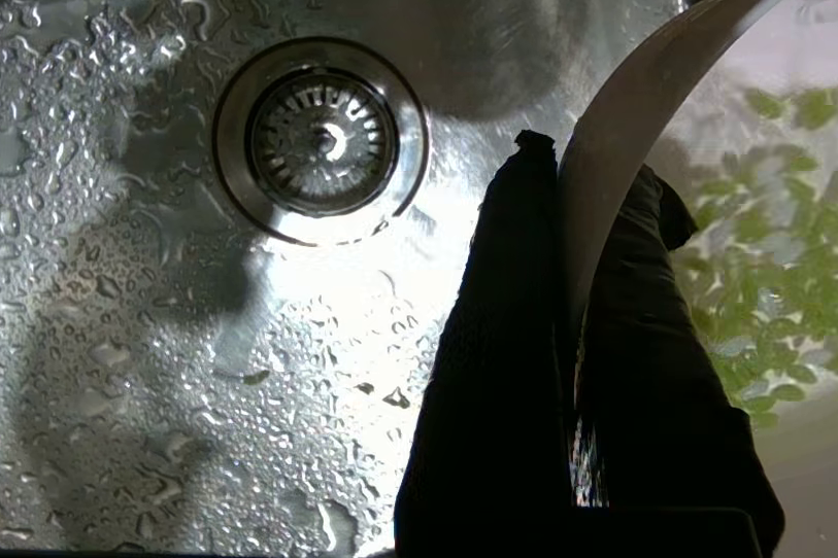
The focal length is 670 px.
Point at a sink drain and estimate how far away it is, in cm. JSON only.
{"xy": [322, 141], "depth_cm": 37.3}
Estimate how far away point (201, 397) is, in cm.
38.7
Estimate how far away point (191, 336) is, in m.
0.378
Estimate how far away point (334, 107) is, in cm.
37.0
